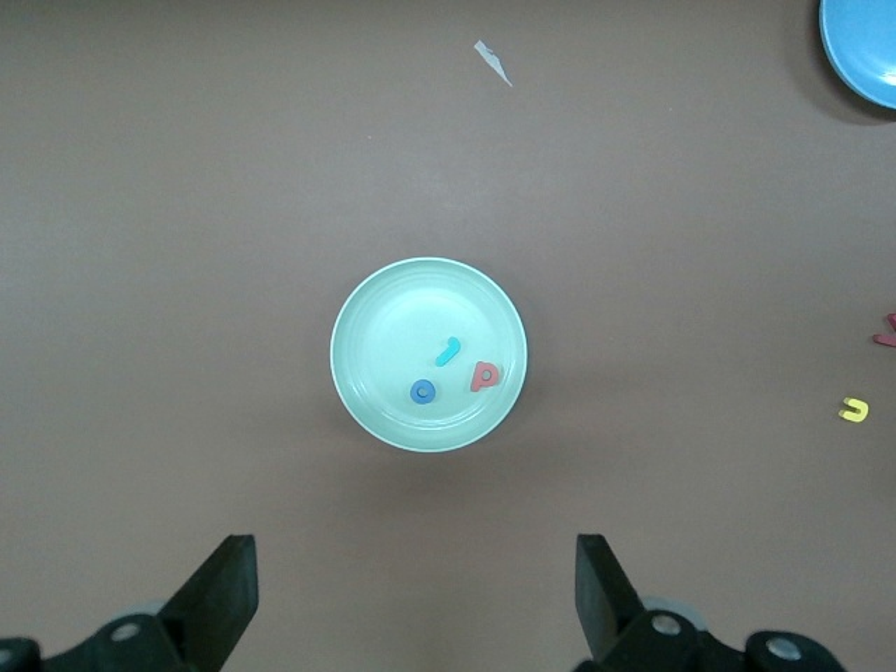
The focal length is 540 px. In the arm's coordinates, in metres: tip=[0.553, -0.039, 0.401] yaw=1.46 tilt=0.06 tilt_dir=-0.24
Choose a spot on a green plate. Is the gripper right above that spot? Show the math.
Green plate: pixel (429, 354)
Going straight down, the gripper lands at: (445, 344)
Offset right in the picture ≈ -0.017 m
Offset up in the picture ≈ -0.010 m
Picture right, in the arm's axes = (cos(yaw), sin(yaw)) = (cos(1.46), sin(1.46)) = (0.111, 0.994)
Picture up, in the arm's axes = (-sin(yaw), cos(yaw)) = (-0.994, 0.111)
Move = offset right × picture right + offset up × picture up = -0.017 × (0.111, 0.994) + (-0.010) × (-0.994, 0.111) = (0.008, -0.018) m
Target = tip + move = (0.553, -0.039) + (0.008, -0.018) = (0.561, -0.057) m
Distance to move = √(0.008² + (-0.018)²) = 0.01970 m
Lined up (within 0.02 m)? 0.01970 < 0.02, so yes
